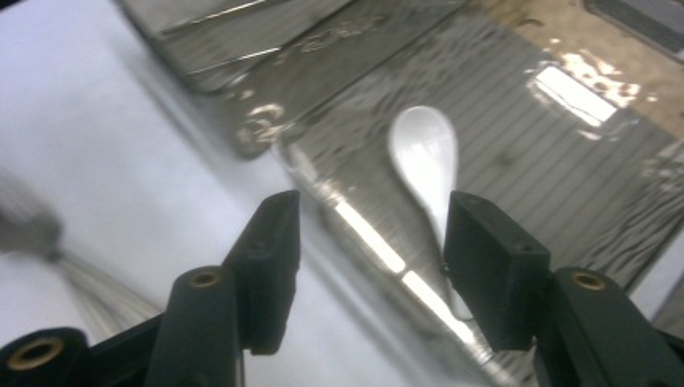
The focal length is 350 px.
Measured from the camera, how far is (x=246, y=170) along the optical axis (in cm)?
24.9

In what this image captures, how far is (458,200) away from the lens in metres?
0.091

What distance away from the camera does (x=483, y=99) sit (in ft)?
0.868

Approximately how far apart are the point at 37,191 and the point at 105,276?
0.291 feet

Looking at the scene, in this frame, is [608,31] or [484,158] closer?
[484,158]

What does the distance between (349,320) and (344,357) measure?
0.067ft

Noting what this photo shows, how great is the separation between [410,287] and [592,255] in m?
0.115

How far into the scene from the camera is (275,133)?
25.8 cm

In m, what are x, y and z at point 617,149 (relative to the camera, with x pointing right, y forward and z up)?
(0.195, 0.246, 0.031)

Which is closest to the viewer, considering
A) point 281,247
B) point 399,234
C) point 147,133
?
point 281,247

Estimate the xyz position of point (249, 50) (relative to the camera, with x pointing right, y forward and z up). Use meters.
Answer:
(-0.076, 0.290, 0.118)

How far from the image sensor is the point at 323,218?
9.14 inches

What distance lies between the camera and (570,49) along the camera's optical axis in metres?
0.280

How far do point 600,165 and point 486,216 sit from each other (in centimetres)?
21.6

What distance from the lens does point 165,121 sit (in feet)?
0.876

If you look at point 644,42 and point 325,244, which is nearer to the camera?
point 325,244

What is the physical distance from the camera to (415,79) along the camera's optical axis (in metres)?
0.273
